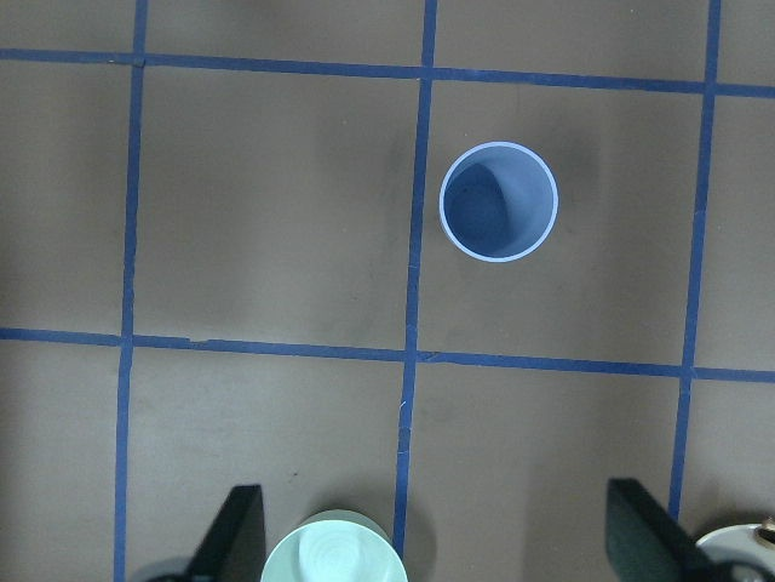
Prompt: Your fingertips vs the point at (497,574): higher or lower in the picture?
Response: higher

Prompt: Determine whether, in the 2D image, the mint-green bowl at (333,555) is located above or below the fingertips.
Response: below

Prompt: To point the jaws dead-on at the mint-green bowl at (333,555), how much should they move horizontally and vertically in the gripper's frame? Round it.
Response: left: 3 inches, down: 8 inches

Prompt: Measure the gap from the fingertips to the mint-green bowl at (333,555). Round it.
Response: roughly 15 inches

